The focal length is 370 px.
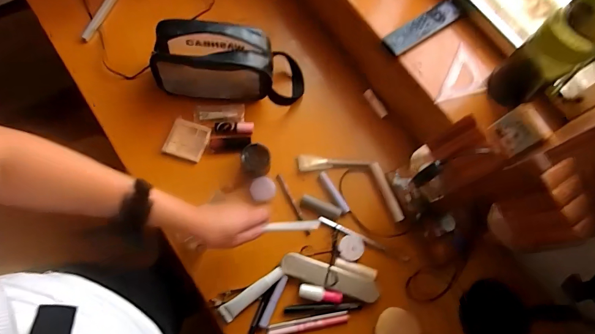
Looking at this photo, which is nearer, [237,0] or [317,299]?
[317,299]

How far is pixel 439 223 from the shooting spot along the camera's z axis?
644mm

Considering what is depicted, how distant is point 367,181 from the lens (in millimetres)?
701

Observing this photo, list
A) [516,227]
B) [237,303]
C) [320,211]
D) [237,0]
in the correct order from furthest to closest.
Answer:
[237,0] → [320,211] → [237,303] → [516,227]

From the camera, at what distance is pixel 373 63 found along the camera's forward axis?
70.4 cm

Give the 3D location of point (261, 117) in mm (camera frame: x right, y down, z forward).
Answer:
(-73, -100, 752)

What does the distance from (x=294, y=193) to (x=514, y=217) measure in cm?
35.1

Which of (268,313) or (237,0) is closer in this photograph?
(268,313)

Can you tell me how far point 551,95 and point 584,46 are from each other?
14.5 centimetres

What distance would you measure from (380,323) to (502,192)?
296mm

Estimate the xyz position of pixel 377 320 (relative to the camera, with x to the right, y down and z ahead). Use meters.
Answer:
(0.135, 0.257, 0.619)

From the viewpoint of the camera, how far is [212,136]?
27.39 inches

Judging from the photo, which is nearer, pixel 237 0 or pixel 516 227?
pixel 516 227

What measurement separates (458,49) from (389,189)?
28.3 cm

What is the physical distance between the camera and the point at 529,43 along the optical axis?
557mm

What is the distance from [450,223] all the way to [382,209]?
11.8 cm

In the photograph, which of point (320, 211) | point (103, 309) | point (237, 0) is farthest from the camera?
point (237, 0)

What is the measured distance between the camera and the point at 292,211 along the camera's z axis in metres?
0.67

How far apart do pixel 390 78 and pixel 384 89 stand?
0.097ft

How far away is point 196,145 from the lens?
27.19 inches

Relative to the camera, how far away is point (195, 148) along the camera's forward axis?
688mm

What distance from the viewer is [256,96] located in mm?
723

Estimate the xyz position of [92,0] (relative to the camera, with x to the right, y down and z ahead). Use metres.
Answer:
(-0.439, -0.357, 0.792)
